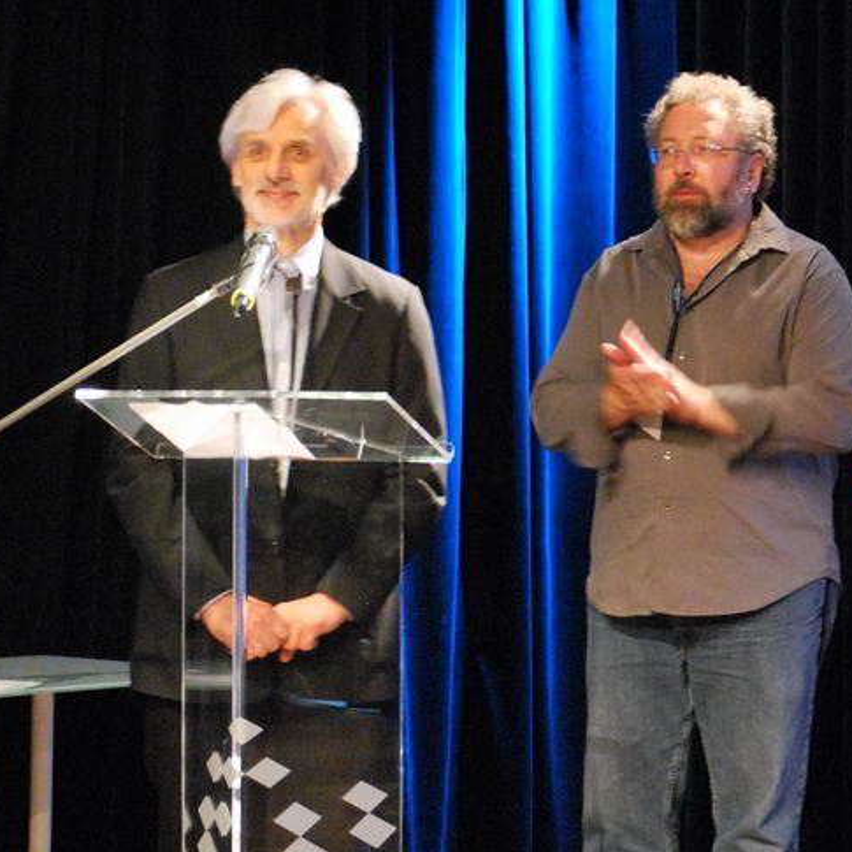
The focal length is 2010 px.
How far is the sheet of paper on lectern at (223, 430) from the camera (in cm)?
278.1
